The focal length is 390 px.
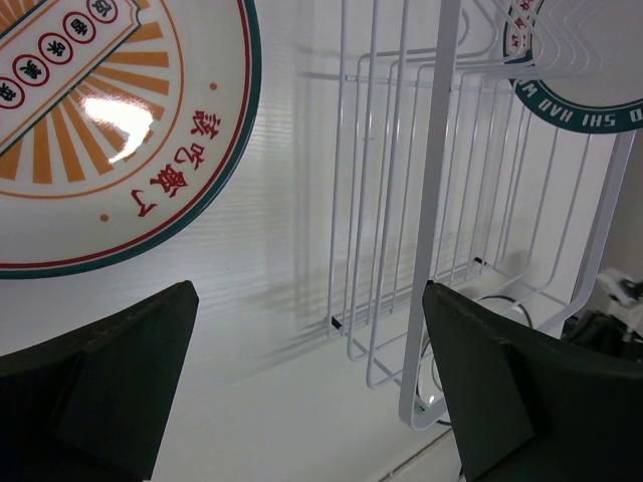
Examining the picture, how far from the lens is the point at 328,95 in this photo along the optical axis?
0.272 metres

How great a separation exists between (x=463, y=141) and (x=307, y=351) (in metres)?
0.252

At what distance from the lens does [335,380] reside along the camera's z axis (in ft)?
1.187

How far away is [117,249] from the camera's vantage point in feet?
0.635

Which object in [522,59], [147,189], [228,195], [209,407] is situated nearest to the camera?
[147,189]

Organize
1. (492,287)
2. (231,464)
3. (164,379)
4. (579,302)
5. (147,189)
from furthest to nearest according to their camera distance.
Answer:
(492,287) → (579,302) → (231,464) → (147,189) → (164,379)

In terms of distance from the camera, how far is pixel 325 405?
362 millimetres

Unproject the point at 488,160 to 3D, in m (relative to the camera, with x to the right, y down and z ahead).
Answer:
(0.179, -0.089, 0.430)

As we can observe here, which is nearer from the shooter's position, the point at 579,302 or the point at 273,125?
the point at 273,125

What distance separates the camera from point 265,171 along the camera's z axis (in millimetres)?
257

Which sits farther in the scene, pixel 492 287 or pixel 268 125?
pixel 492 287

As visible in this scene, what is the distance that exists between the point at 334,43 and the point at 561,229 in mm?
532

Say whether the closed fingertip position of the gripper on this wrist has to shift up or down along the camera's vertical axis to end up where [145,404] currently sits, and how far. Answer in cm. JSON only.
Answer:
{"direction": "down", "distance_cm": 2.6}

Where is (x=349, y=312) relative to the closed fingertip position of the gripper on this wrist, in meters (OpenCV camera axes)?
(0.028, 0.045, 0.199)

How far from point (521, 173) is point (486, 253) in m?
0.109

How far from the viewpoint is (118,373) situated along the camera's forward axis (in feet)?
0.301

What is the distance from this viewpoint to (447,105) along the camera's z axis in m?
0.178

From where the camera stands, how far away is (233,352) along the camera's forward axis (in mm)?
279

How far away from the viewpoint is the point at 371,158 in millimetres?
315

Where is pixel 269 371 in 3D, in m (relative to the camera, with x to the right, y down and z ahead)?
(-0.043, 0.101, 0.306)

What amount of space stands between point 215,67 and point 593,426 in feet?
0.711

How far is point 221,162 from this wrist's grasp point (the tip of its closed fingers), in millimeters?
104

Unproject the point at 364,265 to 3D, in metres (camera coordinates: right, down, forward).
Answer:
(0.034, 0.021, 0.345)

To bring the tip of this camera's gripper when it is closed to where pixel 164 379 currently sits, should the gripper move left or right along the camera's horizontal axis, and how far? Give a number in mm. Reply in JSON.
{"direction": "left", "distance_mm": 42}

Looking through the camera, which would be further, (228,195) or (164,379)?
(228,195)

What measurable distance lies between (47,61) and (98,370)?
15.4 centimetres

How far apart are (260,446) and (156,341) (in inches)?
9.98
